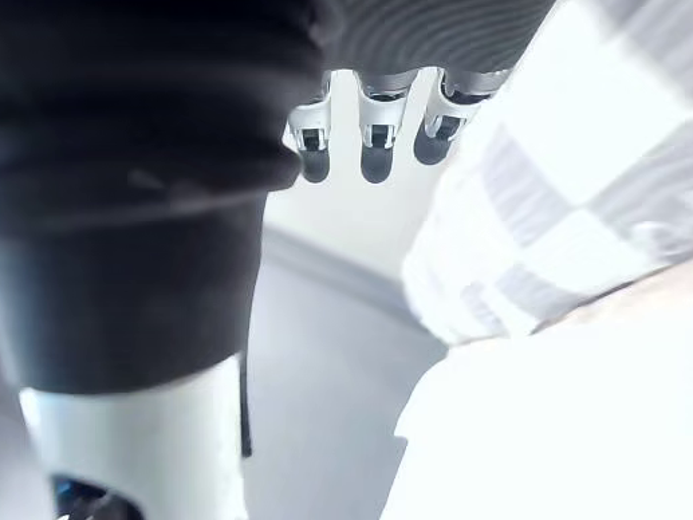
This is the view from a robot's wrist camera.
How far does the camera sit from the point at (79,485), in cm?
Answer:
5.9 cm
Find which of the point at (221,69) and the point at (441,10) lies farther from the camera.
Answer:
The point at (441,10)
What is the depth value of the point at (140,233), in cm?
Answer:
5.2 cm
depth of the point at (233,453)
In cm, please.
Answer:
7.7 cm
